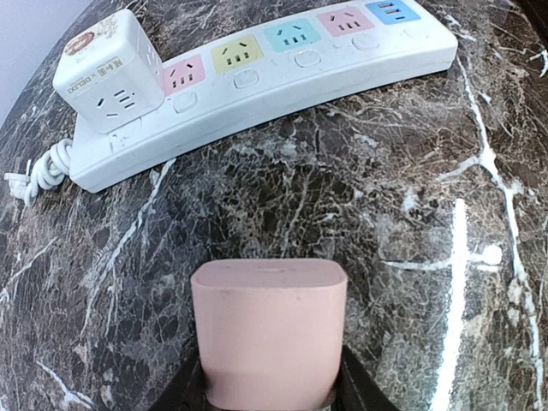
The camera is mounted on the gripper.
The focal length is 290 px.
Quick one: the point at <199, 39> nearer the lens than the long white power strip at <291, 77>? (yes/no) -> No.
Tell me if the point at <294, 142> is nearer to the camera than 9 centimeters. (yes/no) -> No.
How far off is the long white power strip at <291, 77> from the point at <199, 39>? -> I get 14.7 centimeters.
